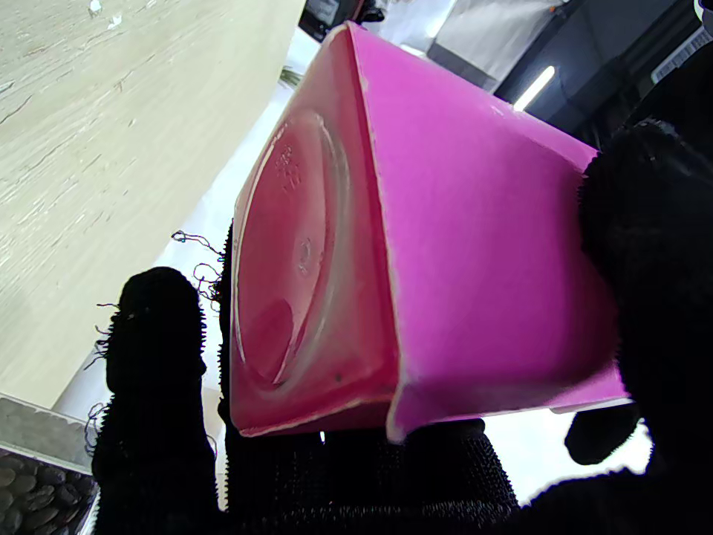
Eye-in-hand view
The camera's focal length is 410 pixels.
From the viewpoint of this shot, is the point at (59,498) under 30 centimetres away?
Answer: Yes
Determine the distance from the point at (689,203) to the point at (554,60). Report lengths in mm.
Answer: 3621
